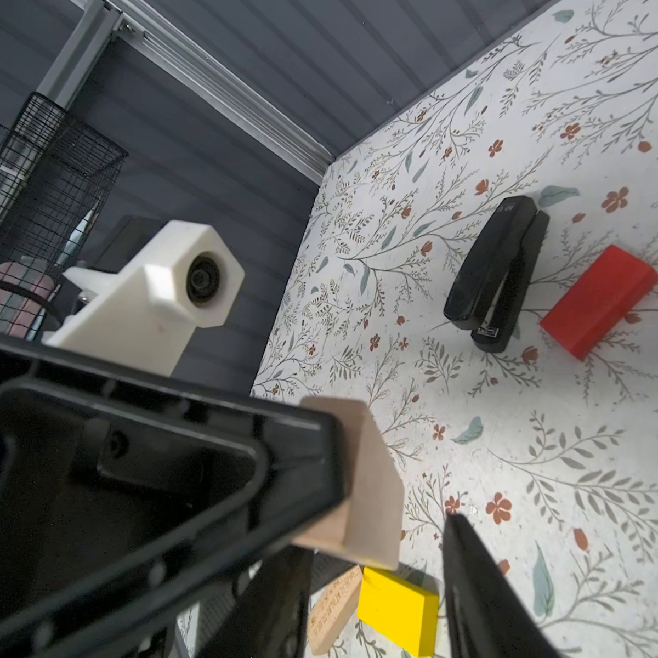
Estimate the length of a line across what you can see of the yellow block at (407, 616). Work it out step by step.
Physical span ~ 5.8 cm
Edge pixels: (360, 593), (436, 631)
Apparent span = sqrt((436 - 360)**2 + (631 - 593)**2) = 85 px
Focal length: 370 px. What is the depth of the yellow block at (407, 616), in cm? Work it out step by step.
Depth = focal length * physical span / apparent span = 370 * 5.8 / 85 = 25.2 cm
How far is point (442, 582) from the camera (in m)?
0.238
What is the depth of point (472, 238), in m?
0.333
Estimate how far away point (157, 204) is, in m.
0.580
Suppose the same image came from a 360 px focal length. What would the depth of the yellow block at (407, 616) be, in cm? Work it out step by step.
Depth = focal length * physical span / apparent span = 360 * 5.8 / 85 = 24.6 cm
